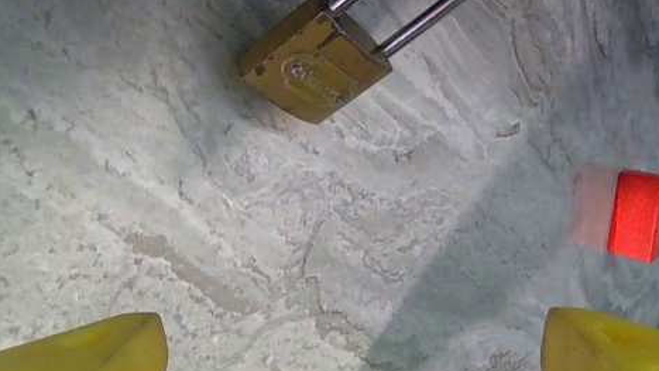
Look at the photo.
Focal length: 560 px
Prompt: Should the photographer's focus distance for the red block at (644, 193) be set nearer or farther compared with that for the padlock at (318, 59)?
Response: farther

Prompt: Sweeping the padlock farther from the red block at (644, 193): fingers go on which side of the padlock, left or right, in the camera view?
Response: right

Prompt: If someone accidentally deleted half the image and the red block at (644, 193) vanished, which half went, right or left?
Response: right

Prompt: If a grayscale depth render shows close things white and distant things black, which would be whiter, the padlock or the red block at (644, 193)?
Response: the padlock

